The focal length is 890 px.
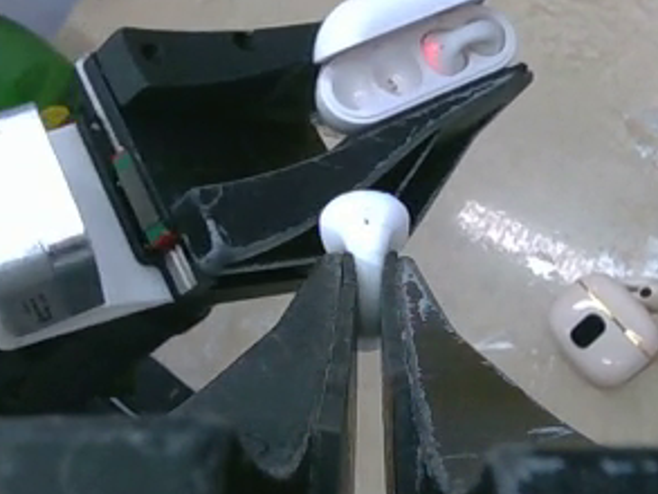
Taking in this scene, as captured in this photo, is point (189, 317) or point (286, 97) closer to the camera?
point (286, 97)

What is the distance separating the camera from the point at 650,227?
45.9cm

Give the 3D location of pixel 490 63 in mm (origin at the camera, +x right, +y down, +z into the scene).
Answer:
(50, -57, 270)

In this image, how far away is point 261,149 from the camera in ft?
0.911

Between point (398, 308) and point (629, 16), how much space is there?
0.445 metres

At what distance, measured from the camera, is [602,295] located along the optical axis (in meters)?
0.439

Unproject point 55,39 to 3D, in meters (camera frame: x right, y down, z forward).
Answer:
(-0.233, -0.177, 0.751)

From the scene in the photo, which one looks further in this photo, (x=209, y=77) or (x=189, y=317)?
(x=189, y=317)

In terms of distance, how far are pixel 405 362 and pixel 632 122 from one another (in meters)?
0.426

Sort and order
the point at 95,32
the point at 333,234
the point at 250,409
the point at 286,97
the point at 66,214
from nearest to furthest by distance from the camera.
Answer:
the point at 250,409 < the point at 333,234 < the point at 66,214 < the point at 286,97 < the point at 95,32

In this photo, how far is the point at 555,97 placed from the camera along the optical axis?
50.8cm

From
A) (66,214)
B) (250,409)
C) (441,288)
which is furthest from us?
(441,288)

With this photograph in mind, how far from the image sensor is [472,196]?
516 millimetres

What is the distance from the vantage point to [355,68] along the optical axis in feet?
0.871

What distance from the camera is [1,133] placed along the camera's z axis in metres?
0.200

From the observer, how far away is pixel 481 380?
0.091m

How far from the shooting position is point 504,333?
0.481 metres

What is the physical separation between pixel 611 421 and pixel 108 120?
0.304 metres

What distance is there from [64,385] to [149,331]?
0.122 feet

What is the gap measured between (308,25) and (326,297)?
0.170m

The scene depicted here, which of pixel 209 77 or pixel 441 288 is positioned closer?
pixel 209 77

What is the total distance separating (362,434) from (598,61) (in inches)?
9.97

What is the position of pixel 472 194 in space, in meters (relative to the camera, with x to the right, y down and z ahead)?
(0.085, -0.031, 0.516)
